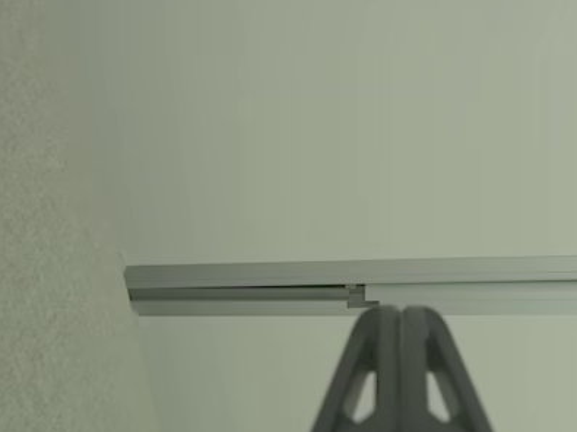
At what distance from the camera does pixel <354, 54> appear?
0.678m
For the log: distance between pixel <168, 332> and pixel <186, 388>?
0.077m
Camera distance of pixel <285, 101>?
0.704m
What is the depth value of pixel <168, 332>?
0.828m
